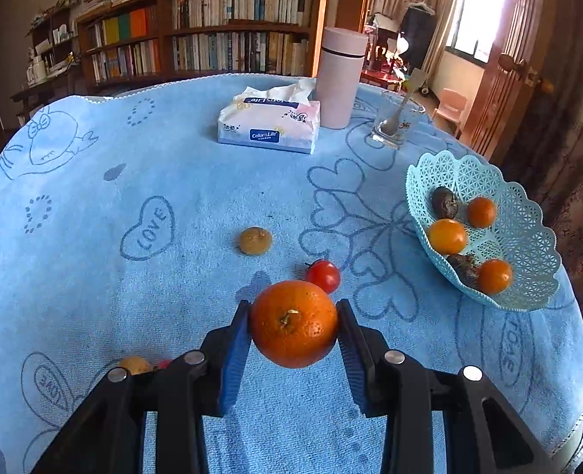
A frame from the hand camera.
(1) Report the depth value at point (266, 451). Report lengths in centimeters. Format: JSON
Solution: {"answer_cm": 13.2}
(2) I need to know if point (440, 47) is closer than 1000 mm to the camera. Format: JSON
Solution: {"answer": false}
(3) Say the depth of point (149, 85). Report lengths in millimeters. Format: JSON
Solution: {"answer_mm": 1268}
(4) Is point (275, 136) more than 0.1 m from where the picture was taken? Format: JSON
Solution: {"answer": true}
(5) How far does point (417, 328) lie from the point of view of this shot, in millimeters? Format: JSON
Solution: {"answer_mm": 199}
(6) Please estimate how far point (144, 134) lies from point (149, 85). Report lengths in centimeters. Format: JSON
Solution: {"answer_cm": 136.6}
